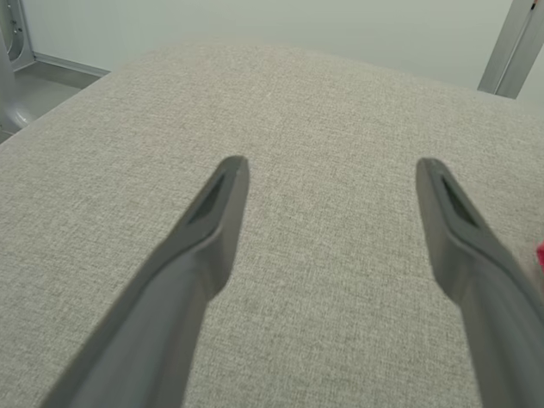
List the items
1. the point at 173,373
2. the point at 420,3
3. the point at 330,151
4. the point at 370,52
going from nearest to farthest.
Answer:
the point at 173,373 < the point at 330,151 < the point at 420,3 < the point at 370,52

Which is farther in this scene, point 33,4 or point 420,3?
point 33,4

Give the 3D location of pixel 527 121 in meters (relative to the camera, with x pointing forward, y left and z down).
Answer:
(0.366, -0.240, -0.076)

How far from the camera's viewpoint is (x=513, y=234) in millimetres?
250

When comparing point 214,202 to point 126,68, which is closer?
point 214,202

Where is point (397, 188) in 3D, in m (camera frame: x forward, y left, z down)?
(0.274, -0.083, -0.010)

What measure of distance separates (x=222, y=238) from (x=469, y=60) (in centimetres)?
73.1

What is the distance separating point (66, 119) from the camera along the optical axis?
333 mm

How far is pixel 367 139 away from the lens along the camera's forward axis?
315 millimetres

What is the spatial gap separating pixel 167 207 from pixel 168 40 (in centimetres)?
69.2

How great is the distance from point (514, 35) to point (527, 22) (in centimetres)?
2.7

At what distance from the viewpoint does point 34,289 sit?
218mm

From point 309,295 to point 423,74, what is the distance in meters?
0.63

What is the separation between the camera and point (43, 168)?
0.28 metres

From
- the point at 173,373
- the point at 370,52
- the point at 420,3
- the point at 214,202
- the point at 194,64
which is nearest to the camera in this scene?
the point at 173,373

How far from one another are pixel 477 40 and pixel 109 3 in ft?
2.33

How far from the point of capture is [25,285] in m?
0.22

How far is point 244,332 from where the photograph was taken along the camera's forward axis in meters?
0.20

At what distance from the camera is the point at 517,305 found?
2.54 inches

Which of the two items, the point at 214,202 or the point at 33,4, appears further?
the point at 33,4

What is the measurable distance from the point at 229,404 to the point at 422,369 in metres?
0.09

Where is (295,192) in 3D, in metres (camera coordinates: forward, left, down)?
(0.267, -0.015, -0.008)

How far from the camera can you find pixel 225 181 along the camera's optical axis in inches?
3.78
